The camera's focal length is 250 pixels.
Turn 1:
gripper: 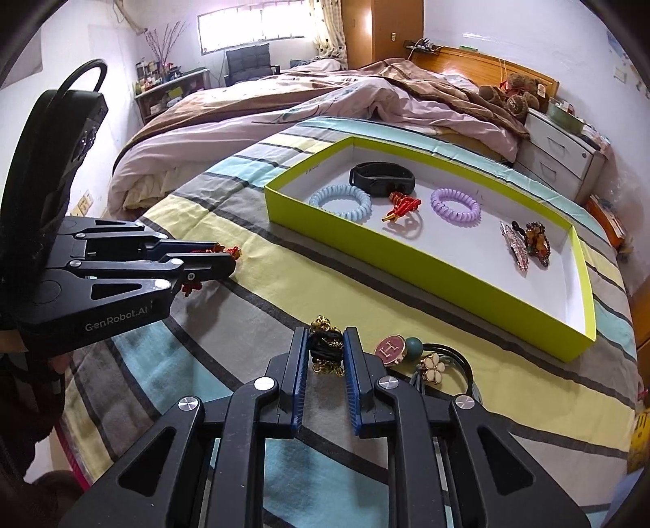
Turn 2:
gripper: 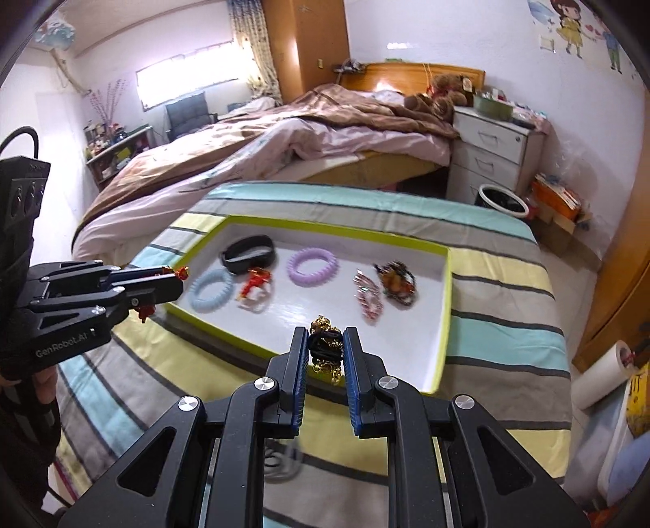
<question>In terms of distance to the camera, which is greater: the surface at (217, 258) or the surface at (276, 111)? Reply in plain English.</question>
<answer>The surface at (276, 111), it's more distant.</answer>
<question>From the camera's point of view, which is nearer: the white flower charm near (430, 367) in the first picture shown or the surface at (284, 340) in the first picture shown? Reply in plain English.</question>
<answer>The white flower charm near (430, 367) in the first picture shown is nearer.</answer>
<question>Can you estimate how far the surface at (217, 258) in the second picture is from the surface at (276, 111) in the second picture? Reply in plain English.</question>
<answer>Around 1.996 meters.</answer>
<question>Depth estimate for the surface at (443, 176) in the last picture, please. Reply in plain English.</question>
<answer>About 1.222 meters from the camera.</answer>
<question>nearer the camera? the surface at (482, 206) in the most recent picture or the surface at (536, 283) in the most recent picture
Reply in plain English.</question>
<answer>The closer one is the surface at (536, 283) in the most recent picture.</answer>
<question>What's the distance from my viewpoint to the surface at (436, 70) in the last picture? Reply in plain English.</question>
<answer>Its depth is about 1.135 meters.</answer>
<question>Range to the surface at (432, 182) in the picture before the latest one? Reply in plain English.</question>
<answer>0.243 meters, roughly.</answer>
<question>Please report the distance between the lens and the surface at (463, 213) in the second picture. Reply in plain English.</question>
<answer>0.317 meters.</answer>
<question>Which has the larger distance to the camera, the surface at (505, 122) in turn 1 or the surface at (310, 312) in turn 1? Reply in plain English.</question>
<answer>That would be the surface at (505, 122) in turn 1.</answer>
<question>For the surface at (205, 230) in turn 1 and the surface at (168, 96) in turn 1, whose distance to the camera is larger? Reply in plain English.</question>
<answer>I'd go with the surface at (168, 96) in turn 1.</answer>
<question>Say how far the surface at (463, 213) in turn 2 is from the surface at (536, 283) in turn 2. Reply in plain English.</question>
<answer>~0.149 meters</answer>
